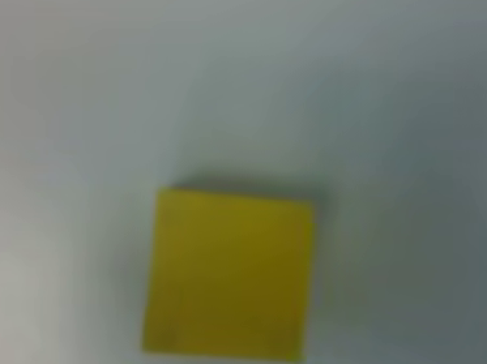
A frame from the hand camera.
Q: From this vantage point, how far off is the loose yellow cube? Round it. Write numbers in words.
A: seven inches
